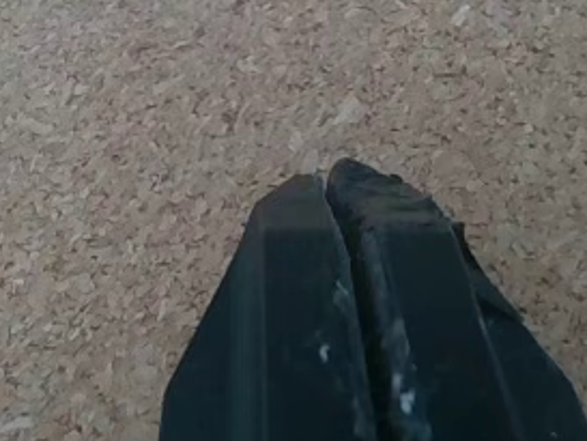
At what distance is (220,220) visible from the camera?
11.2 centimetres

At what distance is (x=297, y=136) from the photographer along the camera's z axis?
0.118 metres

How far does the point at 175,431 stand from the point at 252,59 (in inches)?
2.84

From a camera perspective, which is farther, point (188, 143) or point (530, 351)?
point (188, 143)

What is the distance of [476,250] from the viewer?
105 millimetres

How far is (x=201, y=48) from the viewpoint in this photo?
5.15 inches

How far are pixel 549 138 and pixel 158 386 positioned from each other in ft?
0.195

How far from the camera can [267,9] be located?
13.4 centimetres

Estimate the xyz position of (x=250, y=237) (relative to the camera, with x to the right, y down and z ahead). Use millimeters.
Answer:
(-4, 2, 83)

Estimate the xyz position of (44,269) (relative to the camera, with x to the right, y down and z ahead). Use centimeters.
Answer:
(-3.3, 0.6, 11.1)

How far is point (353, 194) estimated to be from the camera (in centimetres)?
9.1

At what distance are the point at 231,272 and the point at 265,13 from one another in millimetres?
63

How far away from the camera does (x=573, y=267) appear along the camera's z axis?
0.102 meters

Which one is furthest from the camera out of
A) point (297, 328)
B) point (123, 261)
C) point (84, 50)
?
point (84, 50)

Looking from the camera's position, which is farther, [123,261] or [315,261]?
[123,261]

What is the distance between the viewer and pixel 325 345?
67 millimetres

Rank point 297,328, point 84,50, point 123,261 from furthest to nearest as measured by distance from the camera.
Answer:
1. point 84,50
2. point 123,261
3. point 297,328

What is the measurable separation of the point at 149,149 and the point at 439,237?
0.054 meters

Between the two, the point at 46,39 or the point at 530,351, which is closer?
the point at 530,351

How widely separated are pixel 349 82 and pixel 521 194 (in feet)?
0.100

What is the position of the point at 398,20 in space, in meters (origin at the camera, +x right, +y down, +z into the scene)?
(0.016, -0.031, 0.129)

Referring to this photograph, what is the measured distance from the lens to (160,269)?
10.8 cm
